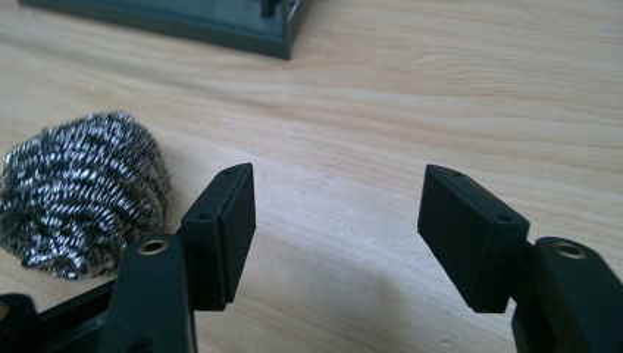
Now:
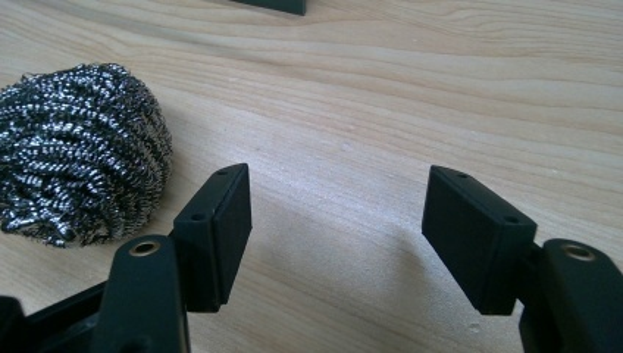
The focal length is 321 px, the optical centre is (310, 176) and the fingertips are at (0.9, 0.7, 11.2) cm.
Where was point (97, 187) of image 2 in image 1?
[108, 225]
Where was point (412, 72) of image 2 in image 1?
[386, 111]
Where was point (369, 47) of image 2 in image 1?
[348, 89]
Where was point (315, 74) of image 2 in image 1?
[300, 114]
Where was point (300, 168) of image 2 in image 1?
[287, 201]
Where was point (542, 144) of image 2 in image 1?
[502, 175]
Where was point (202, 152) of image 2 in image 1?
[198, 187]
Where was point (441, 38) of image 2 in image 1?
[412, 80]
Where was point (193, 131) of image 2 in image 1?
[189, 169]
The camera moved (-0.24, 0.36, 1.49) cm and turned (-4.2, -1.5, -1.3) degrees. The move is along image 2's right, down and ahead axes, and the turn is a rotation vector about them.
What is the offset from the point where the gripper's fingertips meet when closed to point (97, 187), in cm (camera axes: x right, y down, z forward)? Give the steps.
In image 1: (108, 225)
Lens distortion: small
Without the rotation = (108, 225) rotated by (4.2, 1.5, 1.3) degrees = (120, 196)
Parallax in x = 120 - 97 = 23 px
Pixels from centre = 120 - 310 = -190 px
Depth = (focal length * move right - pixels from centre * move ahead) / parallax = (321 * (-0.24) - (-190) * 1.49) / 23 = (-77.04 - (-283.1)) / 23 = 206.06 / 23 = 9.0 cm
Right of the camera = (x - centre x) * depth / focal length = (97 - 310) * 9.0 / 321 = -6.0 cm
Down from the camera = (y - centre y) * depth / focal length = (187 - 176) * 9.0 / 321 = 0.3 cm
Offset = (right, down, depth) - fingertips = (-6.0, 0.3, 9.0) - (0.9, 0.7, 11.2) = (-6.9, -0.4, -2.2) cm
If I closed now, would that point be between the fingertips? no
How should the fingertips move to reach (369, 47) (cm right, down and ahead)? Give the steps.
In image 1: (348, 89)
Lens distortion: small
Without the rotation = (348, 89) rotated by (4.2, 1.5, 1.3) degrees = (360, 64)
Parallax in y = 64 - 47 = 17 px
Pixels from centre = 64 - 176 = -112 px
Depth = (focal length * move down - pixels from centre * move ahead) / parallax = (321 * 0.36 - (-112) * 1.49) / 17 = (115.56 - (-166.88)) / 17 = 282.44 / 17 = 16.6 cm
Right of the camera = (x - centre x) * depth / focal length = (369 - 310) * 16.6 / 321 = 3.1 cm
Down from the camera = (y - centre y) * depth / focal length = (47 - 176) * 16.6 / 321 = -6.7 cm
Offset = (right, down, depth) - fingertips = (3.1, -6.7, 16.6) - (0.9, 0.7, 11.2) = (2.2, -7.4, 5.4) cm
If I closed now, would that point be between the fingertips? no
